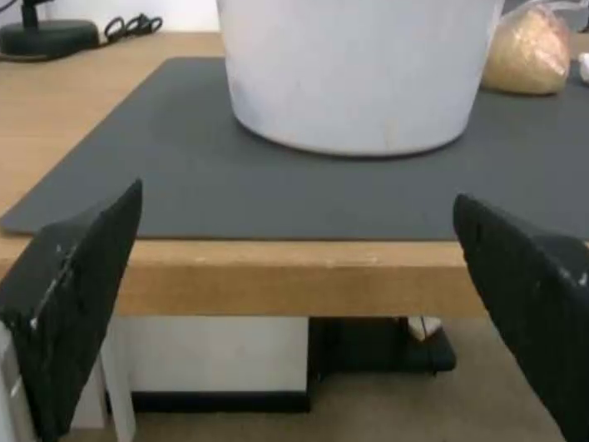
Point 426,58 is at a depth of 24.8 centimeters.
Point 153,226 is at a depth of 20.7 centimeters.
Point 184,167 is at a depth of 26.5 centimeters.
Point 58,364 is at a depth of 7.9 centimeters.
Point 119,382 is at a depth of 98.7 centimeters.
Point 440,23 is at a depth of 24.1 centimeters.
